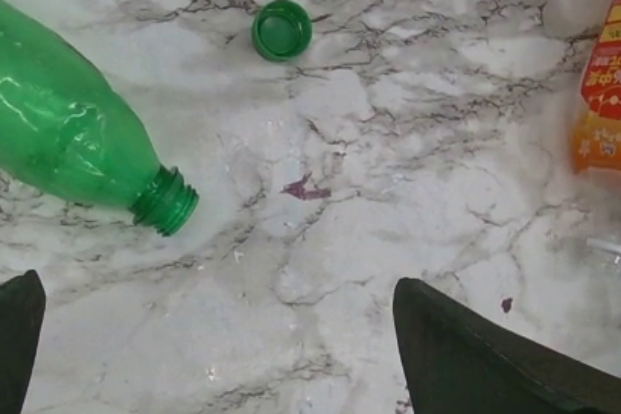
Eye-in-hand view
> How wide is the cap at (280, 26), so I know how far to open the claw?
Approx. 32 mm.
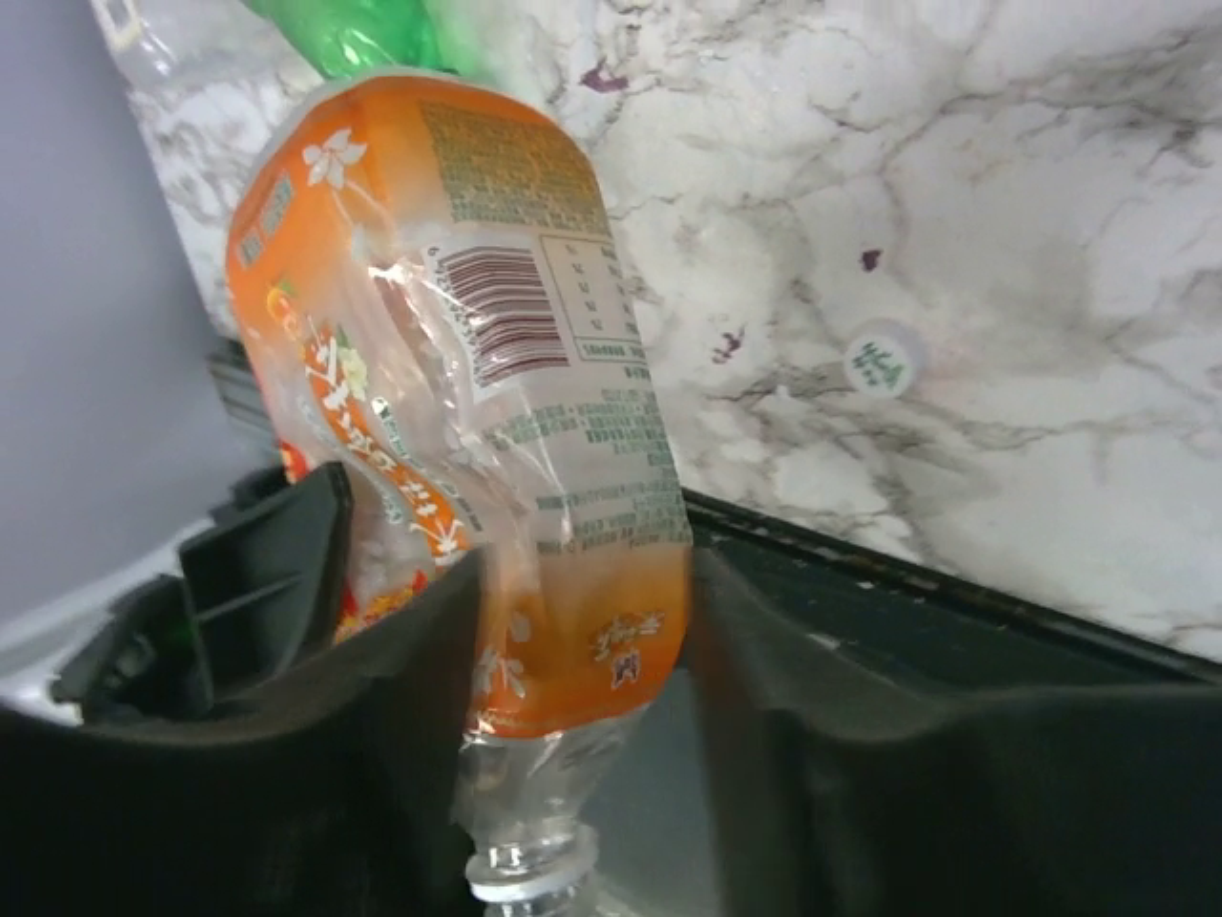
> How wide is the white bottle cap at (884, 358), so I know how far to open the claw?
Approx. 31 mm.
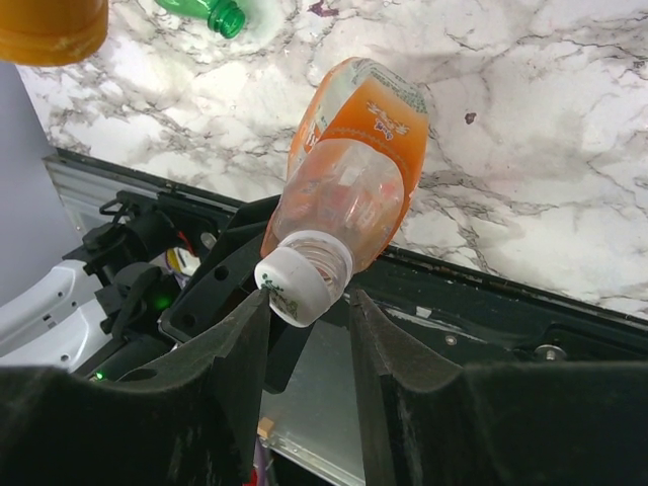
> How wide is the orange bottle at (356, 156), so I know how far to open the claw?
Approx. 57 mm.
